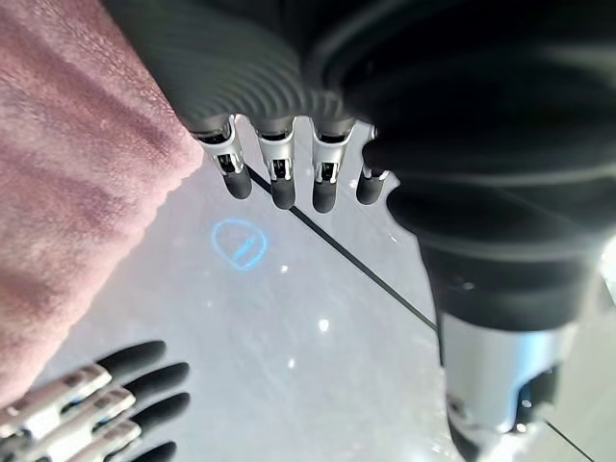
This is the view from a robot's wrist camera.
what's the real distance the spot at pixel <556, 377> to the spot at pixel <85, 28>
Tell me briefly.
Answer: Somewhere around 18.9 centimetres.
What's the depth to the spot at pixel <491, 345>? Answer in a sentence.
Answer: The spot at pixel <491, 345> sits about 6.3 centimetres away.
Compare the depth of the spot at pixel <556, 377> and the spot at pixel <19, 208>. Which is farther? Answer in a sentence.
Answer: The farther one is the spot at pixel <19, 208>.
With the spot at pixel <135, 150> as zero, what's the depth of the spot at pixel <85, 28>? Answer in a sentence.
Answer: That's about -3.0 centimetres.
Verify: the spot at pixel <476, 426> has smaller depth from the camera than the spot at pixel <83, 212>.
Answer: yes
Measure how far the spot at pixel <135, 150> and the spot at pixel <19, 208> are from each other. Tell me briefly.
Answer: Just about 6.0 centimetres.
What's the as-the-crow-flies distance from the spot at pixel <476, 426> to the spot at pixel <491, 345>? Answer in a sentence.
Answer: That's roughly 2.7 centimetres.
